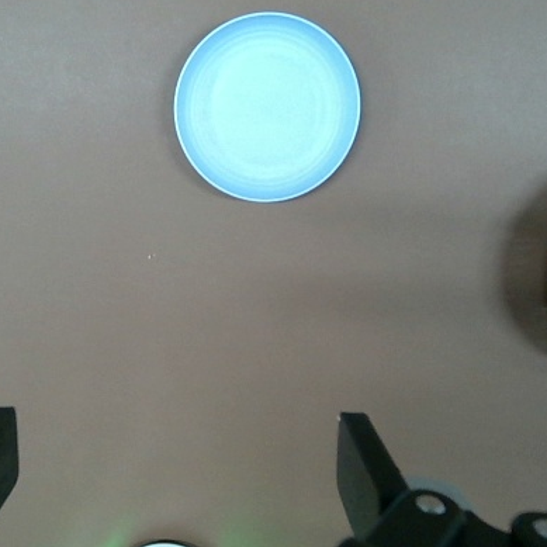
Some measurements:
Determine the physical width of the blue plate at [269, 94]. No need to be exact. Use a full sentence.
Side to side, the width of the blue plate at [269, 94] is about 198 millimeters.
